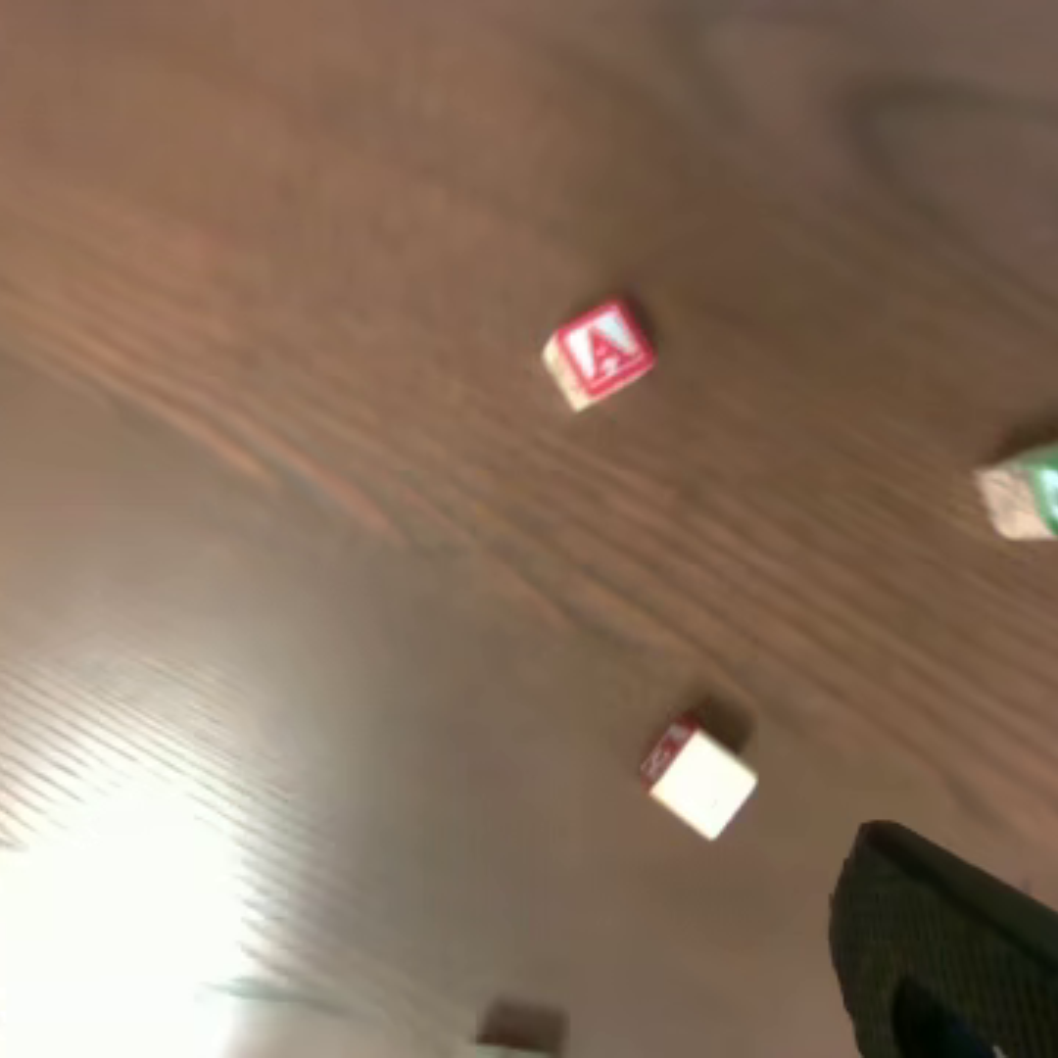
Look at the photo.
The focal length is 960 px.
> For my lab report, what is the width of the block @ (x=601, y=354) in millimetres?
Approx. 37 millimeters.
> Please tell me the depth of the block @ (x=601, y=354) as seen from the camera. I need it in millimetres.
Approx. 368 millimeters.
